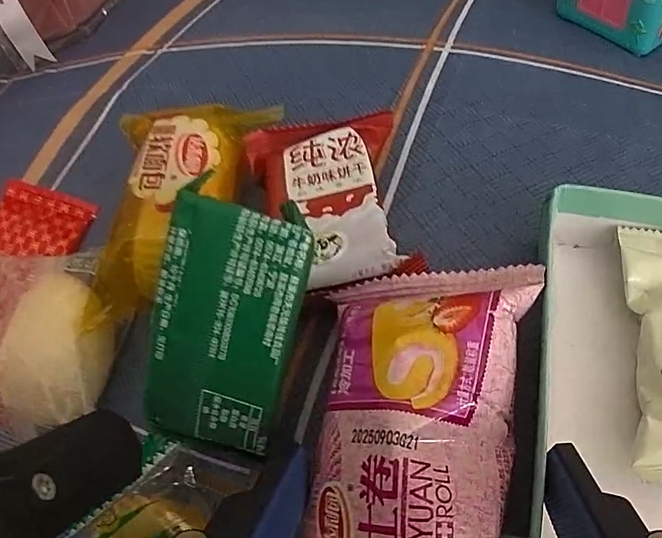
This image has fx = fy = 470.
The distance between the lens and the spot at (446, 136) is 8 inches.
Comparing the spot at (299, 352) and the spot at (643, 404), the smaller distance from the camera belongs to the spot at (643, 404).
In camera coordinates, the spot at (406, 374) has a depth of 4 inches.
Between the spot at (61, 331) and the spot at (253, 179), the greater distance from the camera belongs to the spot at (253, 179).
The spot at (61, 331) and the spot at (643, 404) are 8 inches apart.
